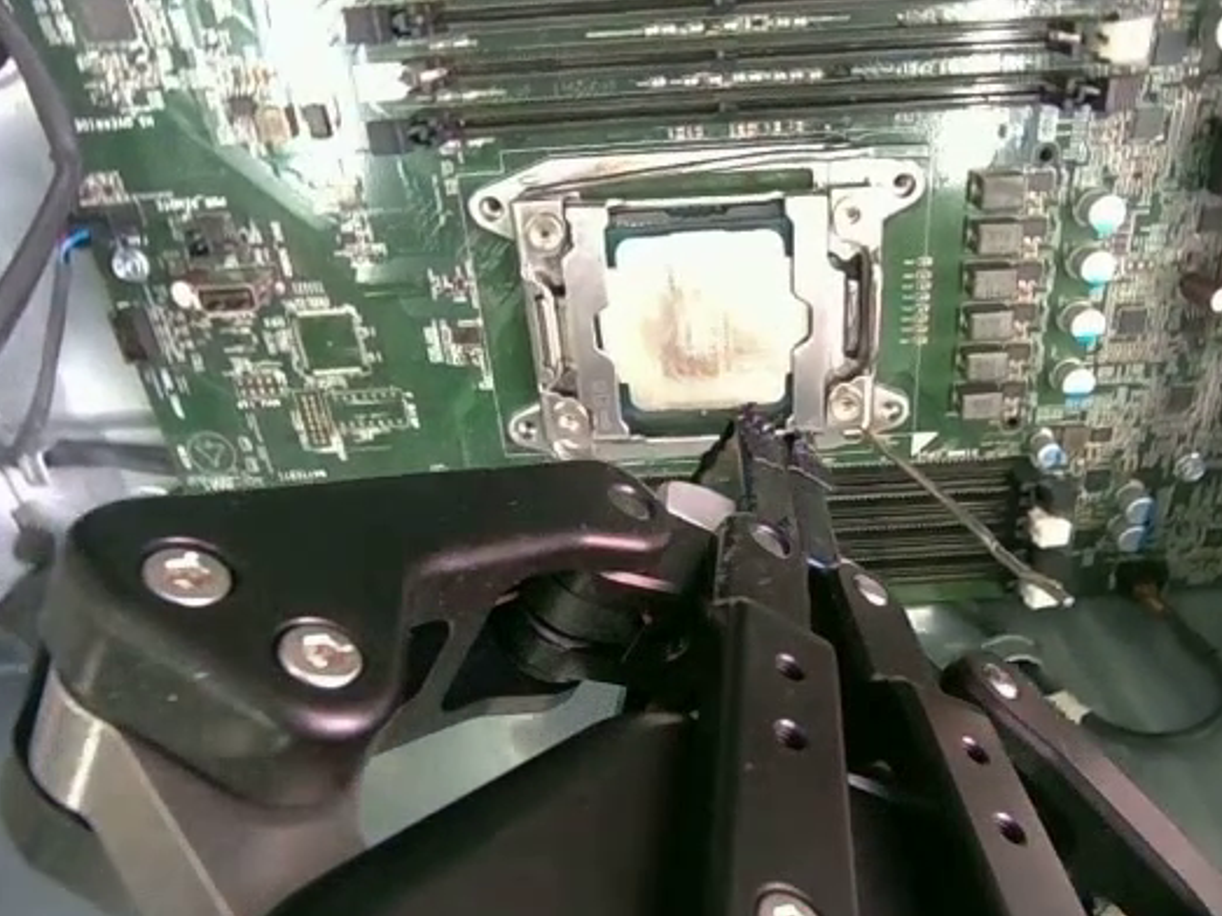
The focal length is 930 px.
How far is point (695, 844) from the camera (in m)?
0.070
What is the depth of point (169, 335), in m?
0.227
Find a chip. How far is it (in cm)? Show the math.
Pixel: (101, 8)
Edge pixels: (72, 17), (132, 8)
Apparent span = sqrt((132 - 72)^2 + (17 - 8)^2) = 61 px
Real span ≈ 1.3 cm
Distance = focal length * real span / apparent span = 930 * 1.3 / 61 = 19.8 cm
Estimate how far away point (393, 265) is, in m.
0.218
